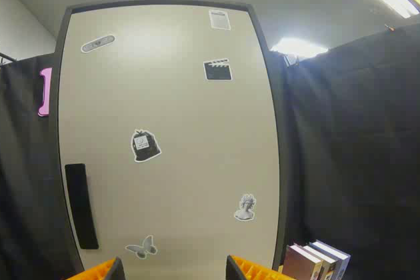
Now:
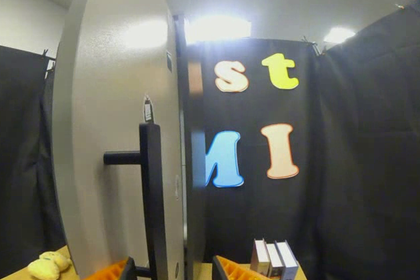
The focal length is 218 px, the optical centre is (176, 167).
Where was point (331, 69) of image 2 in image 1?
[305, 79]
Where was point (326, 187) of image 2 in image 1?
[308, 187]
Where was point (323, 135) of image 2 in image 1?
[300, 139]
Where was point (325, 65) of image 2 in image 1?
[299, 75]
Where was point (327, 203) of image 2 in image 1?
[312, 202]
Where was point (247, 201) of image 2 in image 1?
hidden
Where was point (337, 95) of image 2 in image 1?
[311, 102]
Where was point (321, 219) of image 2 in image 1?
[308, 217]
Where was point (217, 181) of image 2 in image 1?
hidden
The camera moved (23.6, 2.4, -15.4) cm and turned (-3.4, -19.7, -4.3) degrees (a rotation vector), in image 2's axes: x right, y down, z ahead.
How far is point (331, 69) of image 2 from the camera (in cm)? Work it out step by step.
Same point in image 1: (305, 79)
Lens distortion: too large to triangulate
Estimated depth ≈ 76.8 cm
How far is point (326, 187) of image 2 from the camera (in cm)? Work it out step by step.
Same point in image 1: (308, 187)
Lens distortion: too large to triangulate
Estimated depth ≈ 82.0 cm
